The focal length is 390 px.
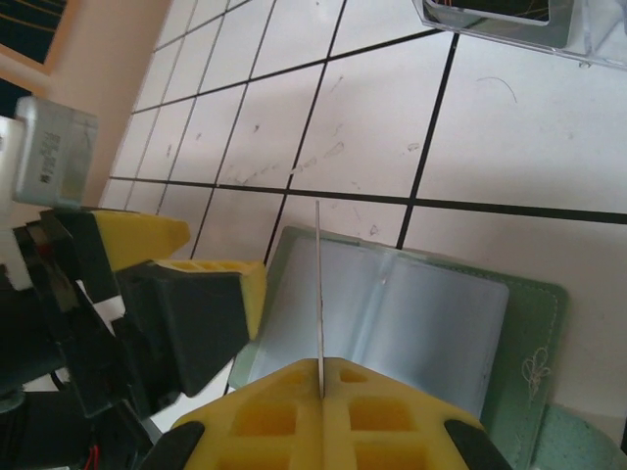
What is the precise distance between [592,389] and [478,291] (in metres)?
0.050

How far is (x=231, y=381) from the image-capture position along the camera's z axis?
0.253 m

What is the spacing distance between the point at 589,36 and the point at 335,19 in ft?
0.581

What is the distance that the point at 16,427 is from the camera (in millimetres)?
300

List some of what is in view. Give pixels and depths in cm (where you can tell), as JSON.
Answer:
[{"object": "clear plastic rack", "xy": [593, 34]}, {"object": "open card holder", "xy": [529, 323], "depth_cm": 14.5}]

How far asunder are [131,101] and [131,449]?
512mm

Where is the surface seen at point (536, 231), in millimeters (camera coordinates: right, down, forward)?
(89, -3, 152)

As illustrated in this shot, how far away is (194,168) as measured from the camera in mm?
377

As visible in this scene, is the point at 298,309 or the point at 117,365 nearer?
the point at 117,365

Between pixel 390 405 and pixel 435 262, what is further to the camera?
pixel 435 262

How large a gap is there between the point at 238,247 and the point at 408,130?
5.85 inches

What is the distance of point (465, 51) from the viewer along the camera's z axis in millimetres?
197

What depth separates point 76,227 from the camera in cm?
22.9

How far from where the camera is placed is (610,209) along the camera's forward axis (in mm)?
137

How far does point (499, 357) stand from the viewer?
0.148m

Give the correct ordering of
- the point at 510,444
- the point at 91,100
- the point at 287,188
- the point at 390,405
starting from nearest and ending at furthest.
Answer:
the point at 390,405 → the point at 510,444 → the point at 287,188 → the point at 91,100

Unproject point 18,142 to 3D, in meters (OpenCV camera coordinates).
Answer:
(-0.112, -0.037, 0.146)

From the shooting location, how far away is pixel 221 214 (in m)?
0.318
